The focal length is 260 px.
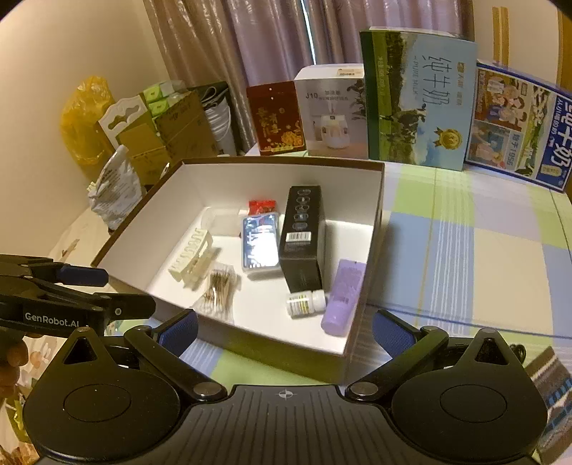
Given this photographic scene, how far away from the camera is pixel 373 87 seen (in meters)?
0.396

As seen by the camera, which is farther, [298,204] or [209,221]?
[209,221]

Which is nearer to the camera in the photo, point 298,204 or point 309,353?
point 309,353

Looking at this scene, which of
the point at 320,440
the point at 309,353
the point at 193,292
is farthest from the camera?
the point at 193,292

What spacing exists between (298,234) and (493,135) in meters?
0.459

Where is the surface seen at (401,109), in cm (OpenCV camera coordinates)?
(21.0, -25.0, 40.6)

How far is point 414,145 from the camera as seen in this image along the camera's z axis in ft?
1.483

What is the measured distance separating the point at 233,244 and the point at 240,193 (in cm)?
8.9

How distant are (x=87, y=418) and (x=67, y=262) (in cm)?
142.0

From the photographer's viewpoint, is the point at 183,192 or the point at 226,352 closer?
the point at 226,352

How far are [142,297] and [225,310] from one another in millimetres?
178

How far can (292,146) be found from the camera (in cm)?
57.9

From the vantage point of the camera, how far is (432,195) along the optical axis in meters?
0.423

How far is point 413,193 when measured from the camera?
1.425 feet

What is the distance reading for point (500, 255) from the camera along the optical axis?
312 mm

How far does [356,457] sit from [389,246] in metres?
0.367

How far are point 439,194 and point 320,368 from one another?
14.97 inches

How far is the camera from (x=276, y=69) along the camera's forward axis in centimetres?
129.2

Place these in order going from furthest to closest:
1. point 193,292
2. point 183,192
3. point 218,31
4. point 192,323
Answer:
1. point 218,31
2. point 183,192
3. point 193,292
4. point 192,323

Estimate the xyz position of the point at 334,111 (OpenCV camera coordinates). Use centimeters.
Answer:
(9.5, -26.1, 46.5)

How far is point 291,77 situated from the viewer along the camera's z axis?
1.284 meters

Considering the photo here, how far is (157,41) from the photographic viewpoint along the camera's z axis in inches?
48.63

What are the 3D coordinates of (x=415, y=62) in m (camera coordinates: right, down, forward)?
(0.216, -0.305, 0.326)
